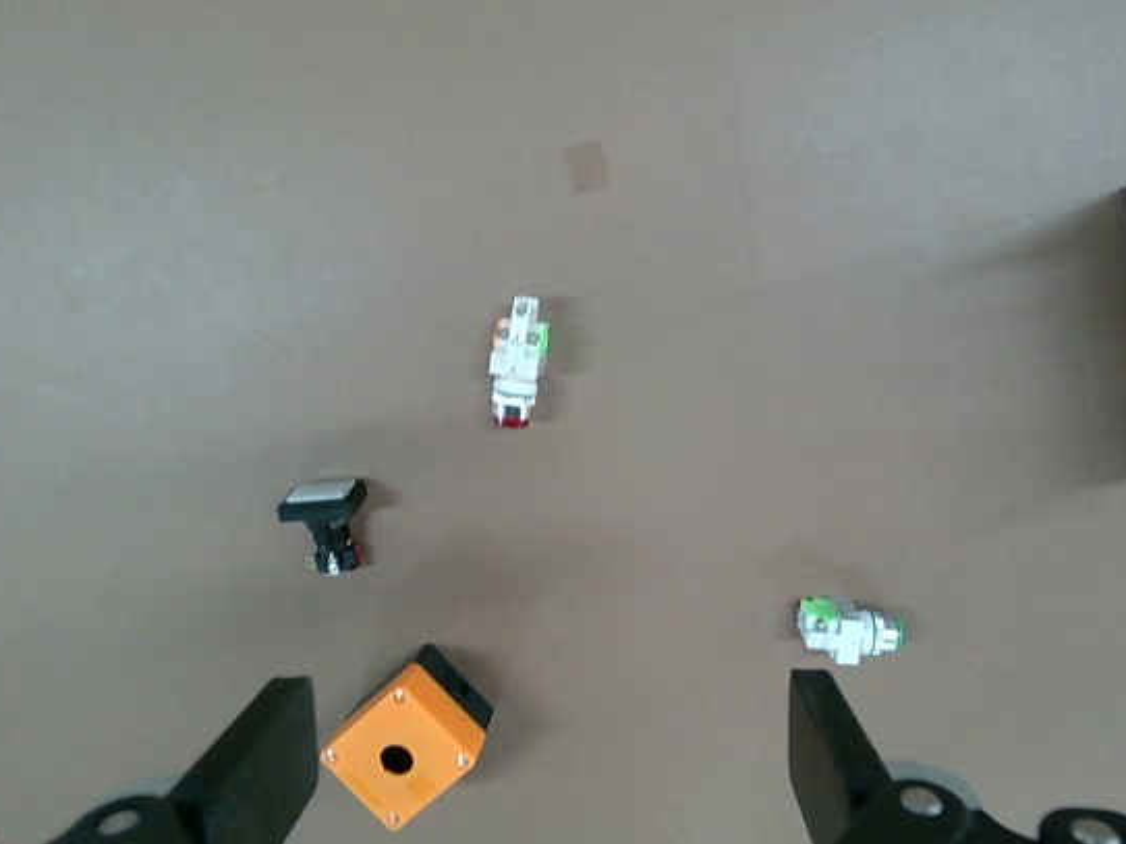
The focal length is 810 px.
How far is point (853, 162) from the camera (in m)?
0.504
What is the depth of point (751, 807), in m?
0.573
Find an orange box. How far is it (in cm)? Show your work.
Position in the image: (405, 747)
Endpoints: (371, 696), (452, 783)
Apparent size = √((452 - 371)² + (783 - 696)²) = 119 px
Physical size ≈ 7.5 cm
Depth = focal length · physical size / apparent size = 810 · 7.5 / 119 = 51.1 cm
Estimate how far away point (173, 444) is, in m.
0.558
